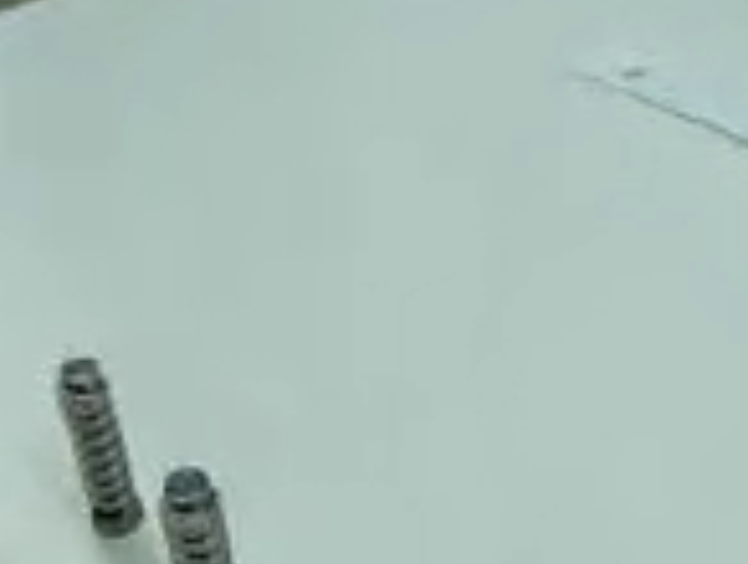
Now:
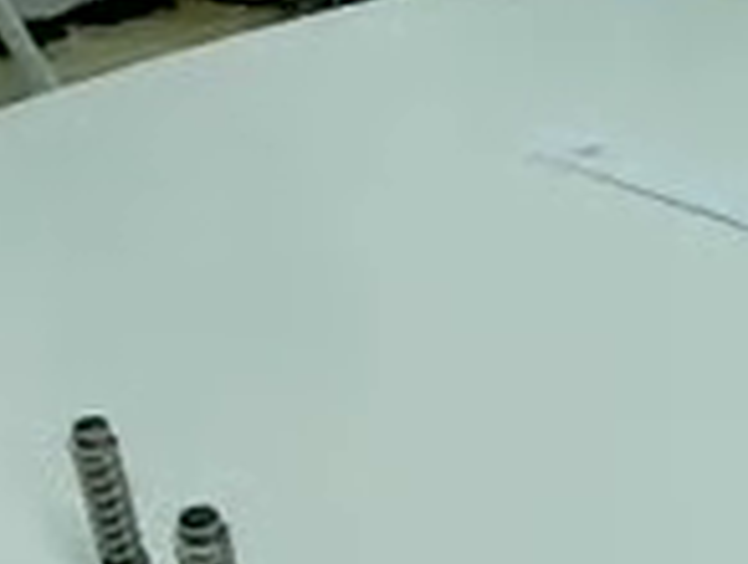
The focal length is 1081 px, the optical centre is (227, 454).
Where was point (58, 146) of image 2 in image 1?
[85, 47]
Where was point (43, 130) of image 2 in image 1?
[71, 30]
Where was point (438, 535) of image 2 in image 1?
[453, 498]
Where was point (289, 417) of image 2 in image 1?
[304, 356]
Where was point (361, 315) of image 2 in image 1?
[388, 244]
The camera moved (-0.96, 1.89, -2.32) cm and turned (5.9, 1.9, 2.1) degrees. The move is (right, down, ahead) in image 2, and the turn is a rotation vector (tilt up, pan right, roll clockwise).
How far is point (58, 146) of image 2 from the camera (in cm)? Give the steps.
Same point in image 1: (85, 47)
Lens distortion: too large to triangulate
Depth ≈ 78.7 cm
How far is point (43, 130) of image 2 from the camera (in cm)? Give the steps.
Same point in image 1: (71, 30)
Lens distortion: too large to triangulate
Depth ≈ 83.3 cm
